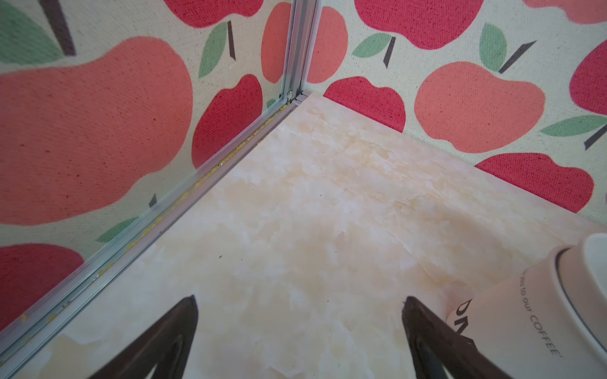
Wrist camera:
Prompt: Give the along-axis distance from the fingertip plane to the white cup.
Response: 1.8 cm.

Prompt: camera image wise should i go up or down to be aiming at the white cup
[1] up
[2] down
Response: [2]

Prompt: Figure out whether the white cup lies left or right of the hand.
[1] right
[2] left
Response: [1]

